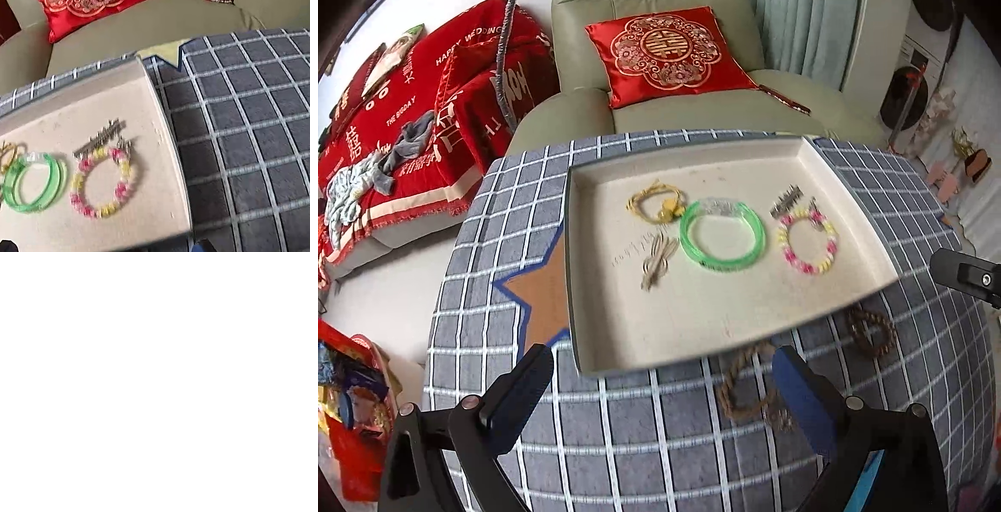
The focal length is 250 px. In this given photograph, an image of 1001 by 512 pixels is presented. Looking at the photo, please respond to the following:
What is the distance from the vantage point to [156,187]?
0.744 ft

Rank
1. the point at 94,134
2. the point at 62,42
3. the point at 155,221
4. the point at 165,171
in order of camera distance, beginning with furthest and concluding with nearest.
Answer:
the point at 62,42
the point at 94,134
the point at 165,171
the point at 155,221

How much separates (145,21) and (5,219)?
51.2cm

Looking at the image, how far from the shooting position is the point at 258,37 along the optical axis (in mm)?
317

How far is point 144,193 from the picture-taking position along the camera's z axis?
22.5 cm

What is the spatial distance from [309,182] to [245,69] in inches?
5.94

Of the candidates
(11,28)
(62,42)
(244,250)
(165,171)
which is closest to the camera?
(244,250)

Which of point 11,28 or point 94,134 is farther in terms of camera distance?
point 11,28

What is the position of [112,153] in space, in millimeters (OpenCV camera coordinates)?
(-41, 26, 244)

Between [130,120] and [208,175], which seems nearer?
[208,175]

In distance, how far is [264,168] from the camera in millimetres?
216

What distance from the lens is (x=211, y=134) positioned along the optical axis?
0.249 metres

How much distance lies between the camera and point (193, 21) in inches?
20.44

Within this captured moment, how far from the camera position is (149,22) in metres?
0.565

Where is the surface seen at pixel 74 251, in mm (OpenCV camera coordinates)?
(-71, 114, 203)

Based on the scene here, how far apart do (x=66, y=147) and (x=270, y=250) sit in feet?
0.774

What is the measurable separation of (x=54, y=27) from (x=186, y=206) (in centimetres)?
68.9

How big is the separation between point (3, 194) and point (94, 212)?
118 mm

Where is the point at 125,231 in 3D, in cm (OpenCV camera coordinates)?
(-2.4, 9.2, 20.7)

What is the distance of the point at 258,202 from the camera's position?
7.85 inches

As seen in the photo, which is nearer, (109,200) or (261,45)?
(109,200)

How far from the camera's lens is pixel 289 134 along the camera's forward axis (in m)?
0.231

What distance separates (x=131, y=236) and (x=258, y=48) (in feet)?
0.903
